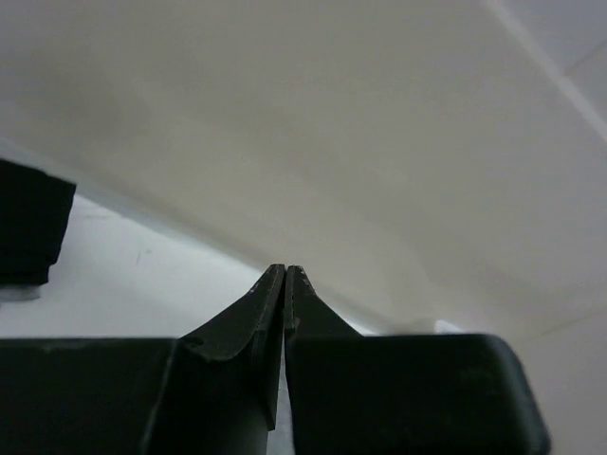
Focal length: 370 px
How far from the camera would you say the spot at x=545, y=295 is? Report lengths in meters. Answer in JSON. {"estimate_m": 0.739}
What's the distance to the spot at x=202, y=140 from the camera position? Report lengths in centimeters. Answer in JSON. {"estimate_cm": 53.3}
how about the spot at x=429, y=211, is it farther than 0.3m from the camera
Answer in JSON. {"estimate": true}
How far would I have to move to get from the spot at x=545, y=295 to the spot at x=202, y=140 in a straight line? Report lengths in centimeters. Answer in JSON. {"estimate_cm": 72.0}
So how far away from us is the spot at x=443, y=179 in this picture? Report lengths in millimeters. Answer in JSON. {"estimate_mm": 552}
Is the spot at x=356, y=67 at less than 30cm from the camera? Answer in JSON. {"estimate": false}
